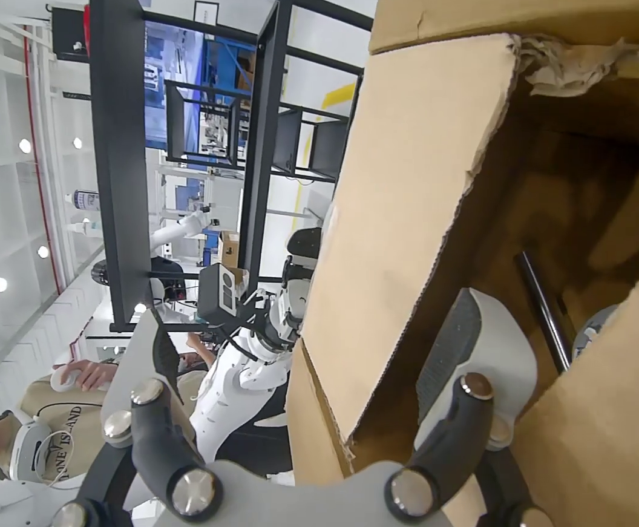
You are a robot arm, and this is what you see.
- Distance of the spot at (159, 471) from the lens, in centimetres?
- Its depth is about 6.2cm.
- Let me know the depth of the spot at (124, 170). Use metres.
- Around 0.654m.
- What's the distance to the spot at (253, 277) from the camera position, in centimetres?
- 74.4cm.
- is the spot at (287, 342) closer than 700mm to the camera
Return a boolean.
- True
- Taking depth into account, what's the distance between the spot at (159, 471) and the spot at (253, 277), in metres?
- My estimate is 0.694m.
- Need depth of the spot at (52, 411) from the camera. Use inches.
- 29.2in.
